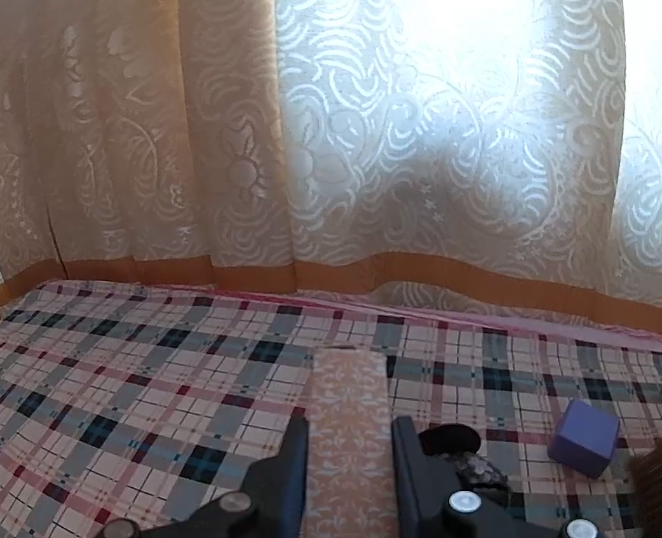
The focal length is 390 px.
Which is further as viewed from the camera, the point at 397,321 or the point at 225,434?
the point at 397,321

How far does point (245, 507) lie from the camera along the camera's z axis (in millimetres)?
71

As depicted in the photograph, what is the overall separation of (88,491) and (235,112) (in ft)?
0.909

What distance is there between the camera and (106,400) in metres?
0.233

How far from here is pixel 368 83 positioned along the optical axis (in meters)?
0.268

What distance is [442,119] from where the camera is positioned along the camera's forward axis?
0.294m

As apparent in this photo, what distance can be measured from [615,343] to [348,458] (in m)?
0.300

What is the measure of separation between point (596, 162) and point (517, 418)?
0.196 m

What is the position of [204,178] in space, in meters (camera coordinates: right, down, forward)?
(-0.108, -0.080, 0.318)

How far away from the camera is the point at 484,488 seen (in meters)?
0.144

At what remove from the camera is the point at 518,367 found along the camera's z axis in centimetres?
25.8

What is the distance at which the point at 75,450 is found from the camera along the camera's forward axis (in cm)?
19.0

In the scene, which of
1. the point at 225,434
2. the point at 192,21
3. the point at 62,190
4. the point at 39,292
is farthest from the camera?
the point at 39,292

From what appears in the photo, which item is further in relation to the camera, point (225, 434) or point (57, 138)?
point (57, 138)

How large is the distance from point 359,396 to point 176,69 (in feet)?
0.984

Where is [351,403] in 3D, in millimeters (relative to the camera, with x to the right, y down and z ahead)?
(6, 42, 115)

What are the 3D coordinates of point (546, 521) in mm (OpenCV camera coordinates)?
(111, 126, 145)

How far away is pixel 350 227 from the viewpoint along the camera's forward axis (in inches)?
12.76

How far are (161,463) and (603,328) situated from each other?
0.374 meters

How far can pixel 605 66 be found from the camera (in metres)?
0.196

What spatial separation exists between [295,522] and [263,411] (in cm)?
15.8

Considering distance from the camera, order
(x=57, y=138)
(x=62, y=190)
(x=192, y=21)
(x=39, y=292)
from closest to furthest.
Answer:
(x=192, y=21), (x=57, y=138), (x=62, y=190), (x=39, y=292)
